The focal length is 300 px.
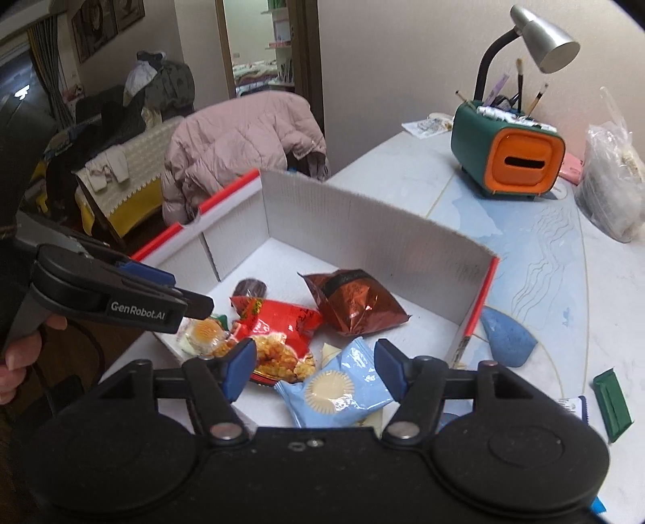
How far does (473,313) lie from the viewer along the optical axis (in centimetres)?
18.7

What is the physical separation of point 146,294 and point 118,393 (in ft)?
0.22

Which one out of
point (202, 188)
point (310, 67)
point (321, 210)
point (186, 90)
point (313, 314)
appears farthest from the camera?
point (310, 67)

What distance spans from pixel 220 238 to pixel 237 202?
44mm

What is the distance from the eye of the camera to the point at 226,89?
169.4cm

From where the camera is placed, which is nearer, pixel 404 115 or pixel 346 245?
pixel 346 245

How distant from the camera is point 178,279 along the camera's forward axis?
0.30 meters

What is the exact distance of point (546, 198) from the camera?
464 millimetres

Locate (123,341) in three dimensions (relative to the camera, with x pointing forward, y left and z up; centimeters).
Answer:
(106.3, 81.9, -28.5)

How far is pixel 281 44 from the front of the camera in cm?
225.4

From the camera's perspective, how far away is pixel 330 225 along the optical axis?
32.7cm

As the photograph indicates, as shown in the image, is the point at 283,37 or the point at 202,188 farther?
the point at 283,37

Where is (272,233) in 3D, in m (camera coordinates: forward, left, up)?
(0.398, 0.060, 0.055)

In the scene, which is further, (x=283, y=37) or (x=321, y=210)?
(x=283, y=37)

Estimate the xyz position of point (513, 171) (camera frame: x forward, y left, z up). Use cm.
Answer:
(41.2, -33.6, 17.6)

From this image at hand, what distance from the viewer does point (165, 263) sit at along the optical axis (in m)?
0.27

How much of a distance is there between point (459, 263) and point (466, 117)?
0.34 m

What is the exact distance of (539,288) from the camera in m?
0.32

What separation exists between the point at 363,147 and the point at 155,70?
1.34 metres

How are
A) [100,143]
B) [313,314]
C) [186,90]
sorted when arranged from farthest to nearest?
[186,90] → [100,143] → [313,314]

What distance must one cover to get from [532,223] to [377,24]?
0.83 metres

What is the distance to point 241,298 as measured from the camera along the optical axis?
27.7cm
